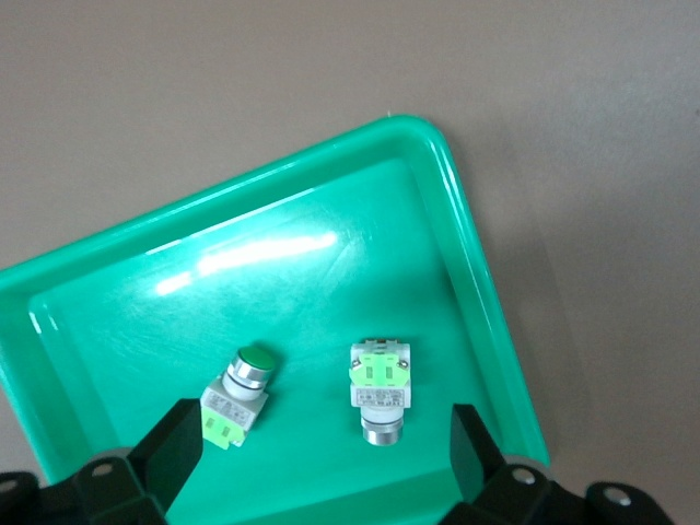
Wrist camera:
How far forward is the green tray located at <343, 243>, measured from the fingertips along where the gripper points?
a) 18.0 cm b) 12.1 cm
b)

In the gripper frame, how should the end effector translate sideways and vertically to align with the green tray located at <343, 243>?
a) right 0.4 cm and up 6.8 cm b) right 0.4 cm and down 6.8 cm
a)

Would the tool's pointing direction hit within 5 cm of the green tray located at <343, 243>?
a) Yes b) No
b)

